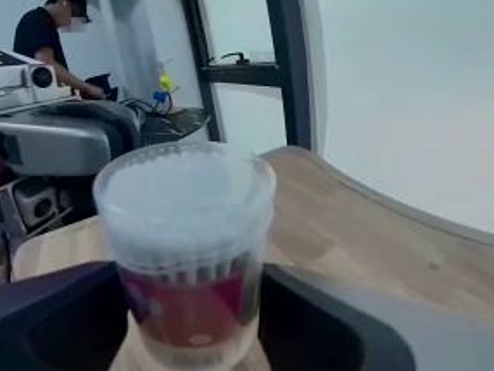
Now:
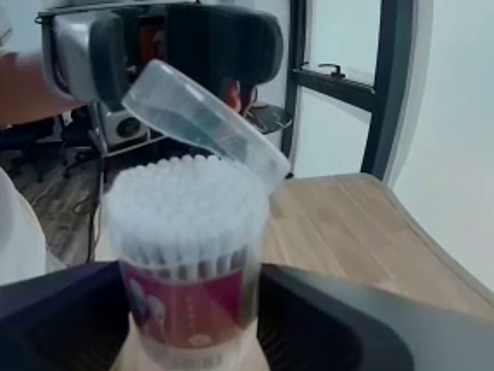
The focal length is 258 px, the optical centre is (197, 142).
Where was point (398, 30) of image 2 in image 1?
[283, 1]
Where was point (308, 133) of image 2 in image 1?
[231, 125]
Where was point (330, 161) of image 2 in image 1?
[257, 144]
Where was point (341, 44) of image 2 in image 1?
[238, 31]
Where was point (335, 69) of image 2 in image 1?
[239, 57]
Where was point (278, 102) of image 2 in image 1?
[195, 103]
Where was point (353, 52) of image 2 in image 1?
[250, 36]
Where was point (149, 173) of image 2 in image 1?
moved
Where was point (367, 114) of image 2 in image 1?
[277, 90]
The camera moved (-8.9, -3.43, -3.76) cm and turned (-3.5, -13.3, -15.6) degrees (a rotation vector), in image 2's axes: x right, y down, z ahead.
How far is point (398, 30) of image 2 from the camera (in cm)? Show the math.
In image 1: (283, 1)
Lens distortion: too large to triangulate
Depth: about 76.1 cm
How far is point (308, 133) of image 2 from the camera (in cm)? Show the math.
In image 1: (231, 125)
Lens distortion: small
With the camera's turn undone = (231, 125) rotated by (3.5, 13.3, 15.6) degrees = (301, 127)
Parallax in x = 301 - 308 = -7 px, too small to triangulate
Depth: about 167.6 cm
